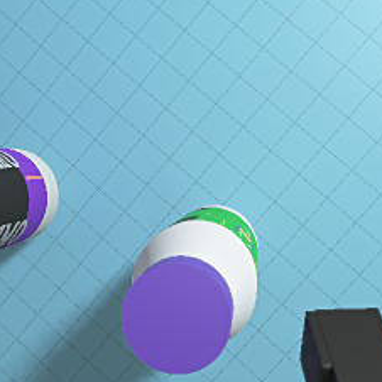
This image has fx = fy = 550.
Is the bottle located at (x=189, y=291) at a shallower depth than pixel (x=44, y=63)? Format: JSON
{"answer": true}
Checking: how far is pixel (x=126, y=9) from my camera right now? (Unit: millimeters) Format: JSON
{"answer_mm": 274}
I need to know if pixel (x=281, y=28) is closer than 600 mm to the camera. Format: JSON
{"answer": true}
